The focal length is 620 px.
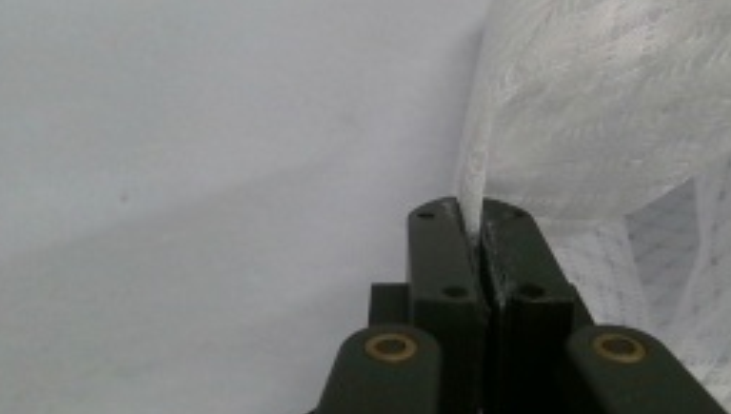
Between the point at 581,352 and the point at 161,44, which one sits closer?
the point at 581,352

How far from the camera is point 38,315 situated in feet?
0.41

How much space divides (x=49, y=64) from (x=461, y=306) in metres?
0.11

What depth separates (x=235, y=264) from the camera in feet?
0.46

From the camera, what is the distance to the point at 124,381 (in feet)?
0.41

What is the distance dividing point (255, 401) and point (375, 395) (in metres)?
0.07

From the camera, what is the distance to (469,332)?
80 millimetres

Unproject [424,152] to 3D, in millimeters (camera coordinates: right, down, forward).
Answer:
(16, -14, 168)

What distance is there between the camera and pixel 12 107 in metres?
0.14

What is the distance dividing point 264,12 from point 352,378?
12.5cm

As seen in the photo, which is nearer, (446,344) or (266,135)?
(446,344)

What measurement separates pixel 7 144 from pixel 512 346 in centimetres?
11.3

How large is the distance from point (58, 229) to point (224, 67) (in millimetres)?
56

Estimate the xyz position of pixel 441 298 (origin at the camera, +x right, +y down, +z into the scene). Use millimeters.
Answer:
(10, 12, 81)

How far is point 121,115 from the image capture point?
0.14 metres

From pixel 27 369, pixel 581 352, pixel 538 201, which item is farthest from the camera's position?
pixel 538 201

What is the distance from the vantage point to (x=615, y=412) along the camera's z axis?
0.06 m

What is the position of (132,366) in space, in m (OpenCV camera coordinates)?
(-0.046, 0.032, 0.125)

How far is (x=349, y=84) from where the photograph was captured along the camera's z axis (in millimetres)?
169

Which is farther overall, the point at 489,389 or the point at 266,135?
the point at 266,135

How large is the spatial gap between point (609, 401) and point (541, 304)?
0.059 ft

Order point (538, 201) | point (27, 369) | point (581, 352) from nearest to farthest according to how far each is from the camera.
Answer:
1. point (581, 352)
2. point (27, 369)
3. point (538, 201)

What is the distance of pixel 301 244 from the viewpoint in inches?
5.78
